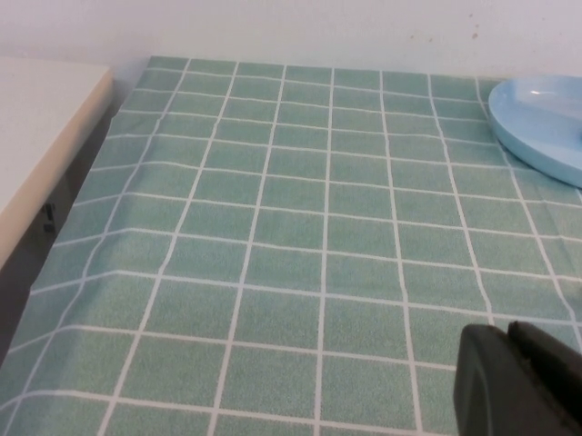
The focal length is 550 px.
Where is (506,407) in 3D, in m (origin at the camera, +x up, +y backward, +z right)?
(-0.027, -0.081, 0.031)

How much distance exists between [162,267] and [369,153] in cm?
21.4

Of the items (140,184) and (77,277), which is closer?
(77,277)

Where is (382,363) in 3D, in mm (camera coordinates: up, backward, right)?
(-77, -302, 49)

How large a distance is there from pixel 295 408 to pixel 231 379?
0.120 ft

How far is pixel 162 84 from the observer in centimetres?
56.0

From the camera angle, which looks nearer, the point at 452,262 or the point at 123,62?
the point at 452,262

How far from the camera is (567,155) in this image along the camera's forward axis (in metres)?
0.488

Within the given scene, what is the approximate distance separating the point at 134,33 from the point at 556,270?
470 millimetres

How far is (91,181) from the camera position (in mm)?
431

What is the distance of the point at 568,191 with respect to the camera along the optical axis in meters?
0.450

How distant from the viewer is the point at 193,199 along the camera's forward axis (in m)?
0.410

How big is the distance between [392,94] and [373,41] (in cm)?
6.7

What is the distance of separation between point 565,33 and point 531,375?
1.941 feet

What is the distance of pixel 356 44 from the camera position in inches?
23.38

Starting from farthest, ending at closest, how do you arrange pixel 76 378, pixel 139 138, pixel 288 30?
pixel 288 30 → pixel 139 138 → pixel 76 378

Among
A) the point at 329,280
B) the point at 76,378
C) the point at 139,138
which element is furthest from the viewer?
the point at 139,138

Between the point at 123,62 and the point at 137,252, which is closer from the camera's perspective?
the point at 137,252

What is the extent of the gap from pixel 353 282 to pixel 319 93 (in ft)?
0.895

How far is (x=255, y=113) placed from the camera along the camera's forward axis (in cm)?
52.3

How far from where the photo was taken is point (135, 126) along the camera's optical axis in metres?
0.496

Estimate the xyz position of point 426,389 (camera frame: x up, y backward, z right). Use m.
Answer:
(-0.087, -0.291, 0.070)

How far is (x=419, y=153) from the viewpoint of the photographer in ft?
1.584
